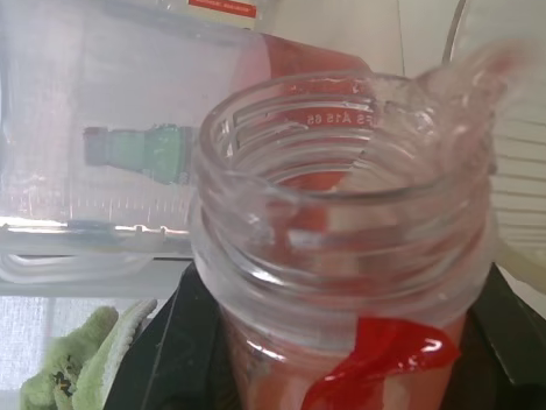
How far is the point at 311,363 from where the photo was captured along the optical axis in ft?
0.19

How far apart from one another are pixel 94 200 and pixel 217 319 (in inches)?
8.33

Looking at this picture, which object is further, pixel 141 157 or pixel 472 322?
pixel 141 157

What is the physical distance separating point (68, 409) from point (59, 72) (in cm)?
19.3

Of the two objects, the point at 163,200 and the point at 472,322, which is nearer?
the point at 472,322

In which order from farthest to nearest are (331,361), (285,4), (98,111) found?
(285,4) → (98,111) → (331,361)

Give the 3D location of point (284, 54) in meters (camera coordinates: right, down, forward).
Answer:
(0.007, -0.095, 0.288)

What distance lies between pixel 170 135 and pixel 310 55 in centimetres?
10.9

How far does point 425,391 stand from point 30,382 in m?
0.30

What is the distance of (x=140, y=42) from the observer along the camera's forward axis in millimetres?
256

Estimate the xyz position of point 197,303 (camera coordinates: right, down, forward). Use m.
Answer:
(-0.011, 0.014, 0.066)

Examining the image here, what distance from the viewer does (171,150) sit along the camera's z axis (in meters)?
0.25

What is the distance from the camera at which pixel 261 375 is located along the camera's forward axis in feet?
0.20

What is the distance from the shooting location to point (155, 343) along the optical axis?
0.204ft

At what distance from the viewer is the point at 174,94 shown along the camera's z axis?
253 mm

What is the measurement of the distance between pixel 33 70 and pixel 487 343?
0.802ft

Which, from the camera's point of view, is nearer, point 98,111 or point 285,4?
point 98,111

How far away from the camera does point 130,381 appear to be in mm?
59

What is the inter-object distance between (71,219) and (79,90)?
71 millimetres

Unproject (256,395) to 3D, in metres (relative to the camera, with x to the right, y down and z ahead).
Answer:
(-0.002, 0.027, 0.064)

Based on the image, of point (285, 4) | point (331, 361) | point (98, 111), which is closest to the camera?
point (331, 361)

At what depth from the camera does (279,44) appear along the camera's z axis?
0.30 meters

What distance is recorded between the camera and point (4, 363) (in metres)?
0.59
